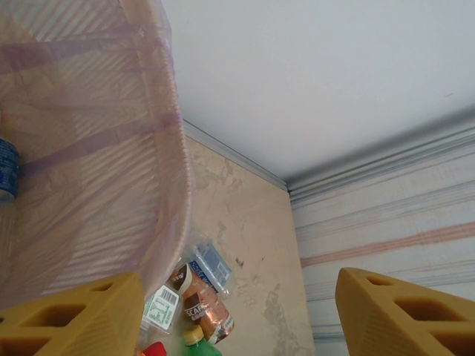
1. Right or left: which way to slide the gripper toward the green bottle?
Left.
2. Is the green bottle still farther away than 40 centimeters along the line the tool tip is pointing? Return a boolean.
False
3. Is it an upward or downward move in the gripper's image to point at the green bottle?
Down.
